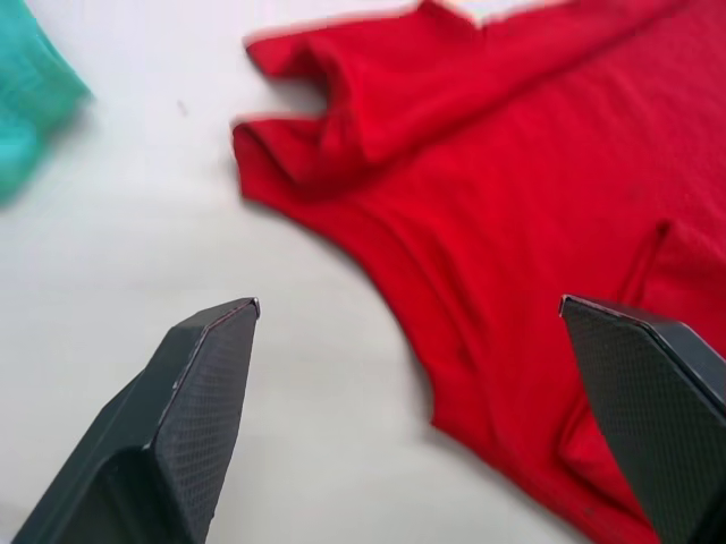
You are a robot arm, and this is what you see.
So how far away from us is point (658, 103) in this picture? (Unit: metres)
0.244 metres
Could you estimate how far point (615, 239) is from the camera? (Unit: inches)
7.7 inches
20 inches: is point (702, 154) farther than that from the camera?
no
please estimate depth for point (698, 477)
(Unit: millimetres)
61 millimetres
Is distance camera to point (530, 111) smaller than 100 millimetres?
no
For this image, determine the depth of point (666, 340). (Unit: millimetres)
68 millimetres
